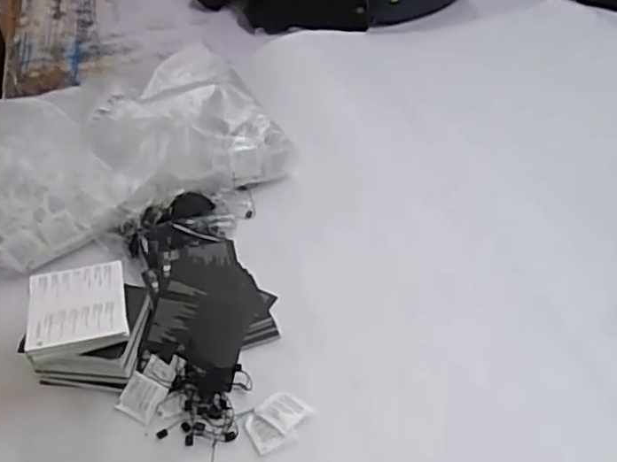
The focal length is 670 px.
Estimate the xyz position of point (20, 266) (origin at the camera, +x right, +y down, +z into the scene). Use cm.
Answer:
(-34.3, 4.3, 78.2)

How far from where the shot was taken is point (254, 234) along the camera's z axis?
923 mm

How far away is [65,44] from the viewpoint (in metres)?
1.260

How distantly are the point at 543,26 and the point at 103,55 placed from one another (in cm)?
82.5

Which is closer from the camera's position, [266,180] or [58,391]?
[58,391]

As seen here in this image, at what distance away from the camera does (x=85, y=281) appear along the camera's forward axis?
676 millimetres

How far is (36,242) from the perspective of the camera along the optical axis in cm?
78.0

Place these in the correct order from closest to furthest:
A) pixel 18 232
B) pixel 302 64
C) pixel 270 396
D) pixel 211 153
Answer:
pixel 270 396, pixel 18 232, pixel 211 153, pixel 302 64

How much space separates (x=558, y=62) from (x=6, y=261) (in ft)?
3.184

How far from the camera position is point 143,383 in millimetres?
652

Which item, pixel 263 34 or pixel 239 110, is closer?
pixel 239 110

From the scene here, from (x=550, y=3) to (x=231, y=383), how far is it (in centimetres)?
112.1

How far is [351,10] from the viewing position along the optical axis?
1.283 meters

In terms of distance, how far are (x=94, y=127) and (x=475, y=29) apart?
0.735 m

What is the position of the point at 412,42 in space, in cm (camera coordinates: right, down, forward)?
(19.1, -34.9, 124.2)

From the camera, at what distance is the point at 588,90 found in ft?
3.870

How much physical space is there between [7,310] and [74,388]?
14.3 centimetres

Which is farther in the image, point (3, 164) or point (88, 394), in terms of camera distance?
point (3, 164)

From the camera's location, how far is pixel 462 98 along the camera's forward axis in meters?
1.239

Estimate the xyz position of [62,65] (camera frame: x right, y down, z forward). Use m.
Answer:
(-0.448, -0.303, 1.197)

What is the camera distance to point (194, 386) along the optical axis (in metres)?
0.640

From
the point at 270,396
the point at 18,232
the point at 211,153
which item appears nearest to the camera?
the point at 270,396

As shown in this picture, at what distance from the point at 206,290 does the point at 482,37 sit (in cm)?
79.4
